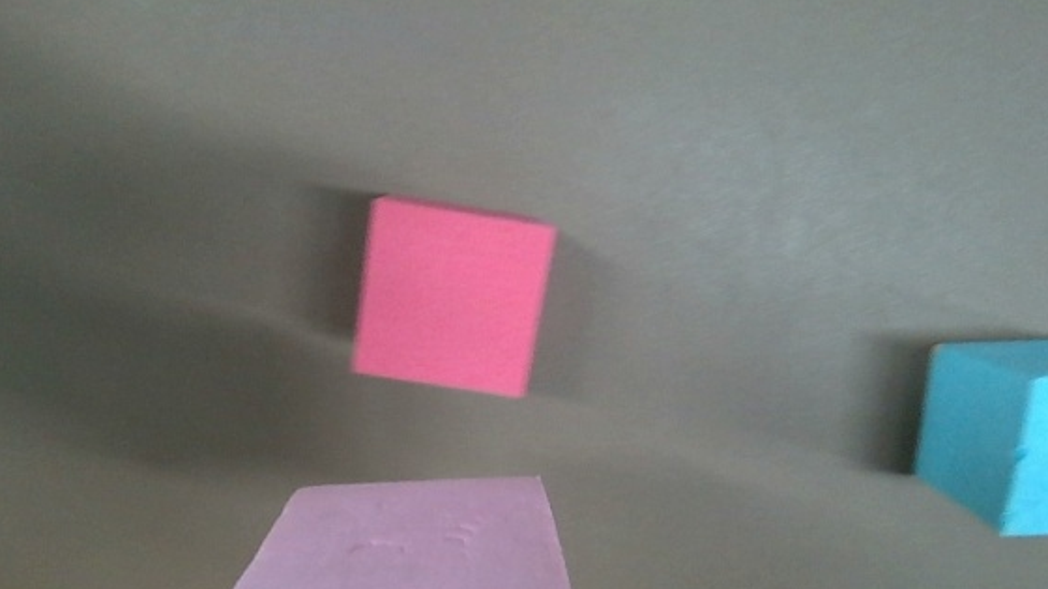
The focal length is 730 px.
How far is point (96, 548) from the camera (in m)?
0.336
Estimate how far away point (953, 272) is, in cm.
29.3
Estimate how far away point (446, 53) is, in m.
0.274
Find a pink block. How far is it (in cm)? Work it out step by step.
Location: (453, 287)
Edge pixels: (363, 282), (540, 312)
Apparent size = √((540 − 363)² + (312 − 282)²) = 180 px
Physical size ≈ 5.9 cm
Depth = focal length × physical size ÷ apparent size = 730 × 5.9 ÷ 180 = 23.9 cm
